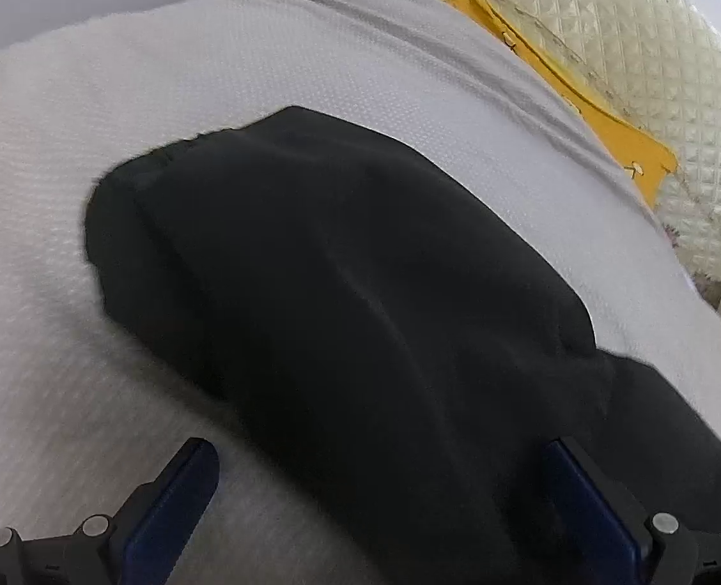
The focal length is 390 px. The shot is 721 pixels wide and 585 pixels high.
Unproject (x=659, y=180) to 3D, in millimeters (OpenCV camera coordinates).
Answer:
(564, -230, 572)

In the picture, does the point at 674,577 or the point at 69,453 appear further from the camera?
the point at 69,453

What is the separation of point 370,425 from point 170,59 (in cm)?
25.3

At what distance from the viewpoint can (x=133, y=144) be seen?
15.2cm

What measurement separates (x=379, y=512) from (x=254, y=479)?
0.124 ft

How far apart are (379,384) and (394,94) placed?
281mm

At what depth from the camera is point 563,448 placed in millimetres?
94

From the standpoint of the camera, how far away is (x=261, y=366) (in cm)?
10.0

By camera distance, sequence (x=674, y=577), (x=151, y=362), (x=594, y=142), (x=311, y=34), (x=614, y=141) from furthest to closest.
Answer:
(x=614, y=141), (x=594, y=142), (x=311, y=34), (x=151, y=362), (x=674, y=577)

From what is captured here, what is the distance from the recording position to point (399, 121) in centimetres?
27.4

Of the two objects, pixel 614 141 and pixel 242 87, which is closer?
pixel 242 87

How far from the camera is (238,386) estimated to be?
104mm

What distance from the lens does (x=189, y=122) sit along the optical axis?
0.177 metres

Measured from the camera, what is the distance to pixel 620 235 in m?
0.388

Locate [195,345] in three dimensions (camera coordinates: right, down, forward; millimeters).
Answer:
(-48, 15, 108)

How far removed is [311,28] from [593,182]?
39.1cm

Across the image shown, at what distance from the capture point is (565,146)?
1.486 ft

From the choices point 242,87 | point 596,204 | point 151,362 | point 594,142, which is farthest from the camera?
point 594,142

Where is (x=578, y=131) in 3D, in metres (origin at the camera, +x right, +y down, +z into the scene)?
(0.307, -0.240, 0.473)

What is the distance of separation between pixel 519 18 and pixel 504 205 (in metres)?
0.728

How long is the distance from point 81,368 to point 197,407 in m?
0.039

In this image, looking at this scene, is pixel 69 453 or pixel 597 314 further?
pixel 597 314

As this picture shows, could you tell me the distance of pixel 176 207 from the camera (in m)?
0.108
